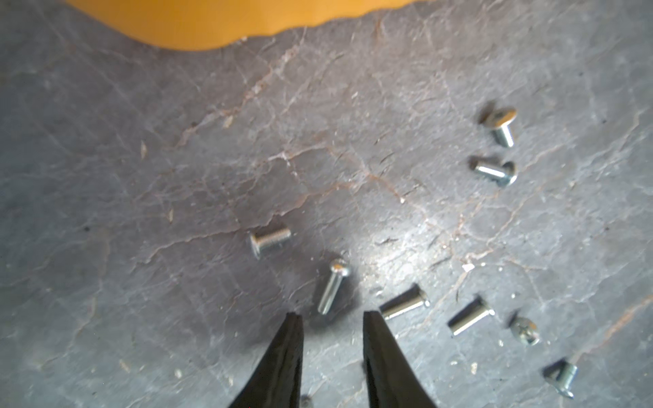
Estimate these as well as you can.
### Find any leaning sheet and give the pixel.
I can't find the leaning sheet in this picture.

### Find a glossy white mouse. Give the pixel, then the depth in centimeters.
I can't tell, because I don't see any glossy white mouse.

### Point to any screws, then give the depth in centimeters.
column 270, row 240, 9.3 cm

